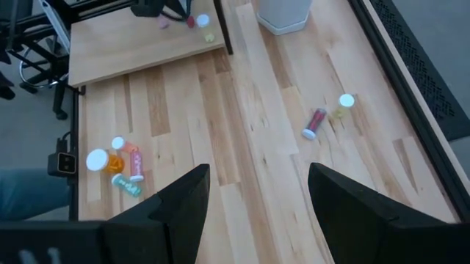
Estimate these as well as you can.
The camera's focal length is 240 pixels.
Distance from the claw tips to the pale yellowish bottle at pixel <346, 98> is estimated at 391 millimeters.
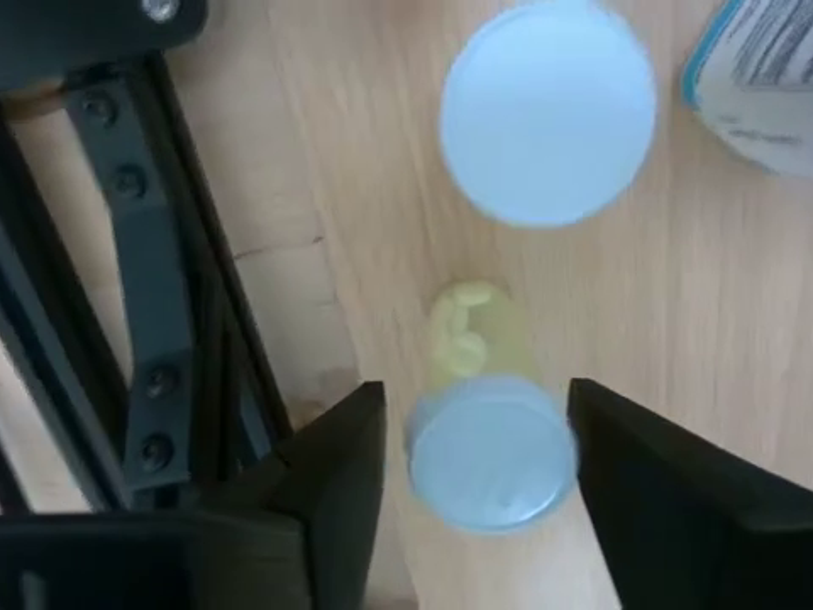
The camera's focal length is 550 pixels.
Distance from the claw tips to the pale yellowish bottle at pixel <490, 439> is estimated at 27 millimeters.
